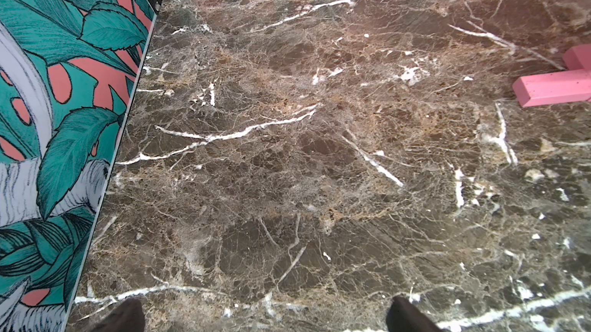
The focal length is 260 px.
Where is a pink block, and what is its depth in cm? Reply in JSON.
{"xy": [566, 86], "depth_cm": 27.3}
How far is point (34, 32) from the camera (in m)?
0.309
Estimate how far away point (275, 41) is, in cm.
39.6
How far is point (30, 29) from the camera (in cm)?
30.4
